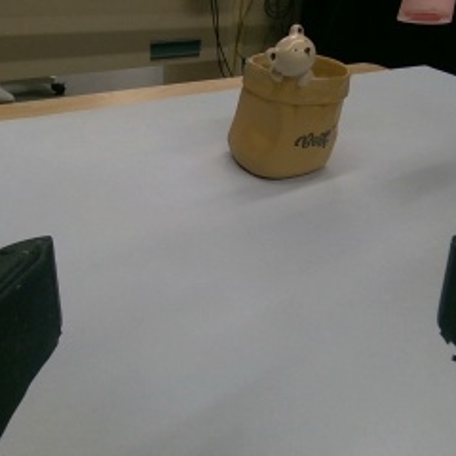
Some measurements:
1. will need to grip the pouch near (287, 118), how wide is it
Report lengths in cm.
7.4 cm
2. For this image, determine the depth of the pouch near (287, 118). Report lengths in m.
0.289 m
